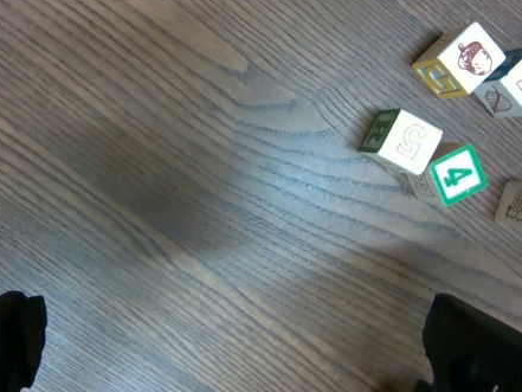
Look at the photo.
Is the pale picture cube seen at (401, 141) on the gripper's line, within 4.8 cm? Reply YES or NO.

NO

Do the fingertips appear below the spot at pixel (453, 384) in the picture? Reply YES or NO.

NO

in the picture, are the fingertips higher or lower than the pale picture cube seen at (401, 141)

lower

